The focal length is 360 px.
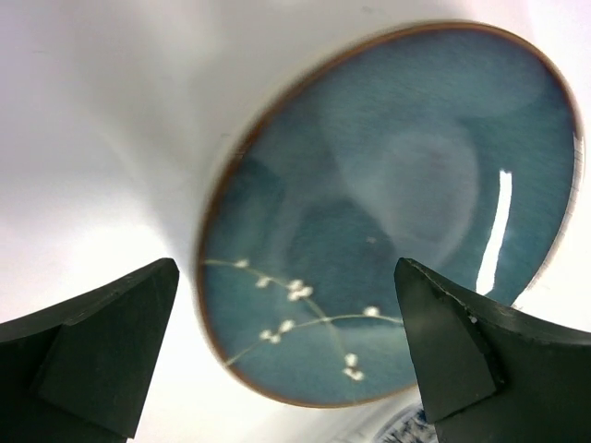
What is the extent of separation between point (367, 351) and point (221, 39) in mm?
192

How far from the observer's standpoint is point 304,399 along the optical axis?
0.206 meters

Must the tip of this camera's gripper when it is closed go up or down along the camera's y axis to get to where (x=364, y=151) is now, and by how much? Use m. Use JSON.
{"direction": "up", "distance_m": 0.053}

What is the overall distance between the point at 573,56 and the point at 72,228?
11.96 inches

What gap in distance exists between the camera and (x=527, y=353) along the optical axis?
6.4 centimetres

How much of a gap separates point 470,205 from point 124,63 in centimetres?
19.5

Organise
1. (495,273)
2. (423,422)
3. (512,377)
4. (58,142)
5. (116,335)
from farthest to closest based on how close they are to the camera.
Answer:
(423,422), (495,273), (58,142), (116,335), (512,377)

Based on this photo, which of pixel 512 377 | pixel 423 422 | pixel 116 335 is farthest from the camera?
pixel 423 422

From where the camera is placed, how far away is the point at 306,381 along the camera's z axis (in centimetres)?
20.9

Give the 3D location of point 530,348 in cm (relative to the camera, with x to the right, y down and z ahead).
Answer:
(4.1, 2.2, 6.3)

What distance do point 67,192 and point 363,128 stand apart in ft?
0.470

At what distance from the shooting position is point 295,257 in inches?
7.50

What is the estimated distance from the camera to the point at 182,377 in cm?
24.3

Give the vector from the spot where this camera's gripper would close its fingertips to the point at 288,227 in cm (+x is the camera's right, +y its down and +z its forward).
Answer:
(0.1, -1.6, 3.1)

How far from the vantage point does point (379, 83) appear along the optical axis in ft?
0.518

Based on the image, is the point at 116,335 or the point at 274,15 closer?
the point at 116,335

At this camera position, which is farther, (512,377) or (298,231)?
(298,231)

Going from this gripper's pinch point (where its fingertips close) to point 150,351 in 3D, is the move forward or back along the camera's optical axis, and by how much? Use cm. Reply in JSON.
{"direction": "back", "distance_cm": 2.5}

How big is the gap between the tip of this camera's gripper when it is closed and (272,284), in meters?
0.043

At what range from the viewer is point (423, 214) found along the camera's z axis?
208mm

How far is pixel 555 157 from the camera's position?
191 mm

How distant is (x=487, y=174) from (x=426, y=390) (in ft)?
0.447

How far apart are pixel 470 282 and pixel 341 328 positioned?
8.8 centimetres

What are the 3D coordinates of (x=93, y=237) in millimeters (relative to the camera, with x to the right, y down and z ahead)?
(-104, 6, 183)

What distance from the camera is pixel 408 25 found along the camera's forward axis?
0.181 meters

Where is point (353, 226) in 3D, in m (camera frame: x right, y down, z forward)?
(0.030, 0.000, 0.197)

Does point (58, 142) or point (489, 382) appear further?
point (58, 142)
